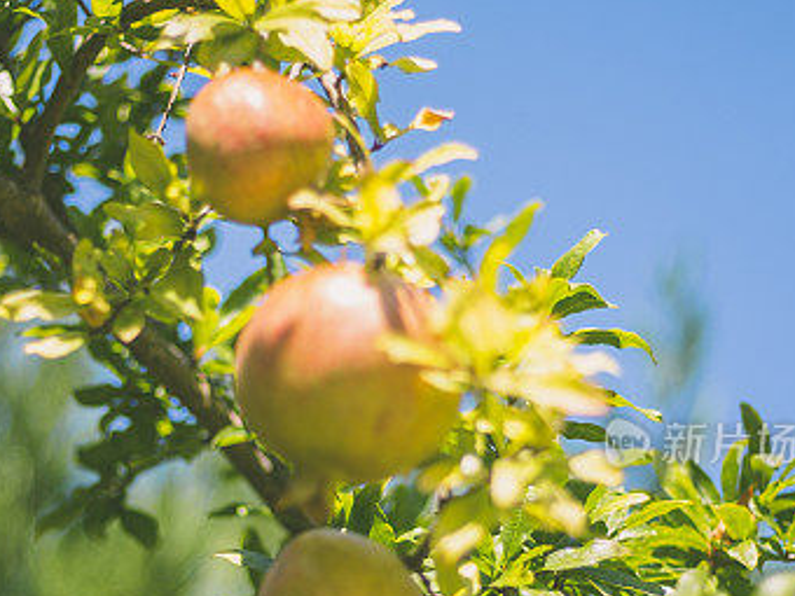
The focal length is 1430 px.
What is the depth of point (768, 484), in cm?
68.0
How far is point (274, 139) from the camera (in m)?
0.51
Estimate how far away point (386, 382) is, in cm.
47.3
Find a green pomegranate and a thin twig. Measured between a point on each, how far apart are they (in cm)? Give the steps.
Green pomegranate: at (342, 375), depth ≈ 47.1 cm
Thin twig: at (83, 71), depth ≈ 71.0 cm
Offset in the image plane ≈ 20.7 cm
Depth offset = 71.0 − 47.1 = 23.9 cm
Distance = √(offset in the image plane² + depth offset²) = √(20.7² + 23.9²) = 31.6 cm
